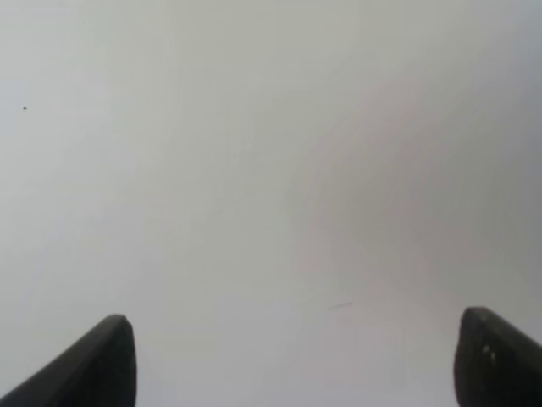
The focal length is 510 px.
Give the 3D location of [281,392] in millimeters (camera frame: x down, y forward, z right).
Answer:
(84, 228, 5)

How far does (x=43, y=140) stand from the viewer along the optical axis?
0.642 ft

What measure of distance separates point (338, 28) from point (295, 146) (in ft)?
0.146

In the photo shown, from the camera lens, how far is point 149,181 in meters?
0.200

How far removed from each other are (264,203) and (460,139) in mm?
77

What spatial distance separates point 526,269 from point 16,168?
0.205m

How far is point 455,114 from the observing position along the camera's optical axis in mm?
192

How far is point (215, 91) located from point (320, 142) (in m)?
0.044

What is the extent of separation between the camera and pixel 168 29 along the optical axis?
7.28 inches

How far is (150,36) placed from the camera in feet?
0.609

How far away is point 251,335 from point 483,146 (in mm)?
120

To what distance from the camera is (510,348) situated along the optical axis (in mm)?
87

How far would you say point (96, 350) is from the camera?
9.1 centimetres

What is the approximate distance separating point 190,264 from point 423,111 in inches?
4.25

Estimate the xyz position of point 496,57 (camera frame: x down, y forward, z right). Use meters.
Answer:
(-0.051, 0.186, 0.081)

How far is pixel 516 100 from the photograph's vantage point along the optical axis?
7.48 inches

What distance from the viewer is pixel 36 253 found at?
0.688 ft

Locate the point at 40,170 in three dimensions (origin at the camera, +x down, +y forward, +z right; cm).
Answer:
(-1.1, 19.9, -8.8)
